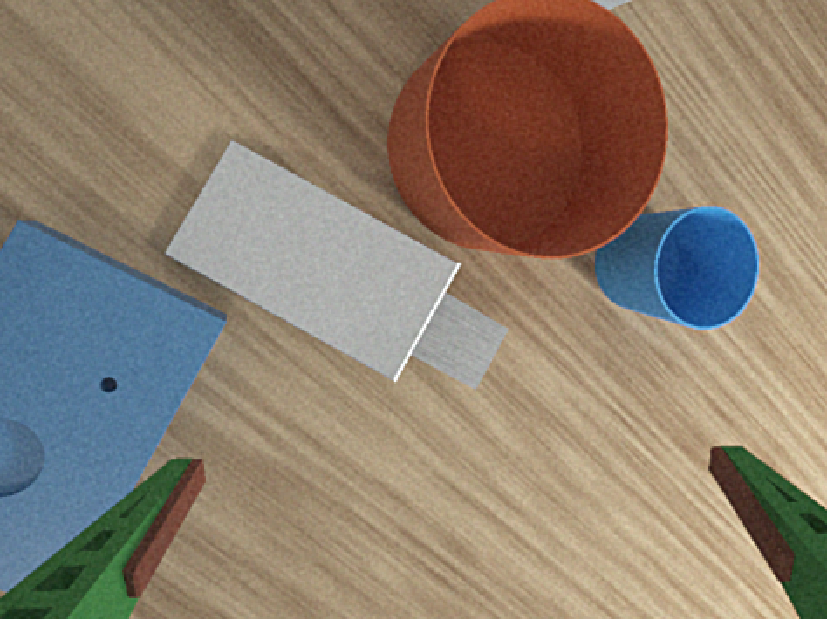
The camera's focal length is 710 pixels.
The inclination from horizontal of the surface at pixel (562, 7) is 89°.
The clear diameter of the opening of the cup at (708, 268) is 75 millimetres.
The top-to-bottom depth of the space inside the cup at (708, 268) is 80 millimetres.
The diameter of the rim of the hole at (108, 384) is 9 millimetres.
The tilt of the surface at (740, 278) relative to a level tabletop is 88°.
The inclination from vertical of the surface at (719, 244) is 3°.
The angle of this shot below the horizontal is 75°.
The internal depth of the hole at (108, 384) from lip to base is 12 millimetres.
